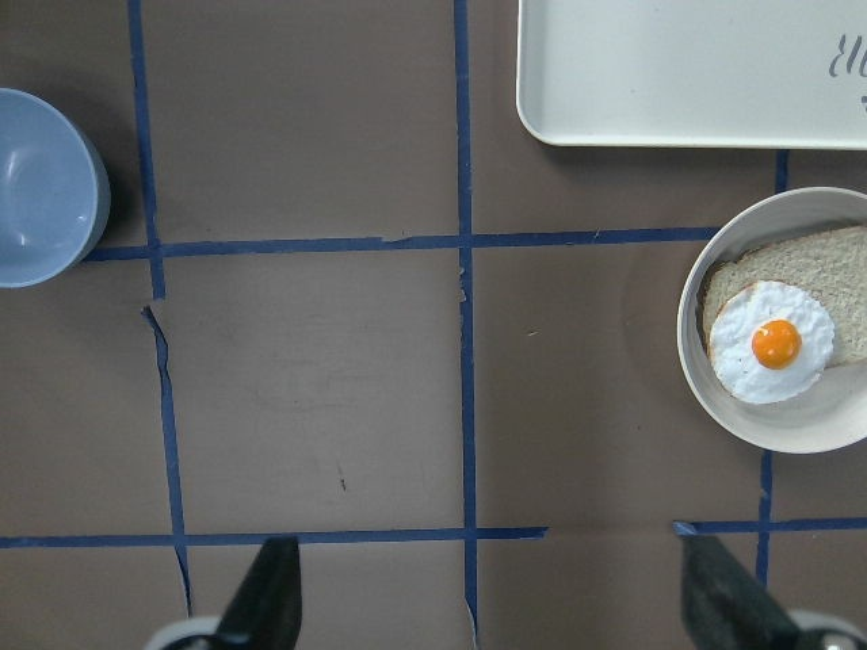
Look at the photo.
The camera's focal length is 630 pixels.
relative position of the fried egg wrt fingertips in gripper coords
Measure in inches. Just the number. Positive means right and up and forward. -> (9.0, 0.8, 11.9)
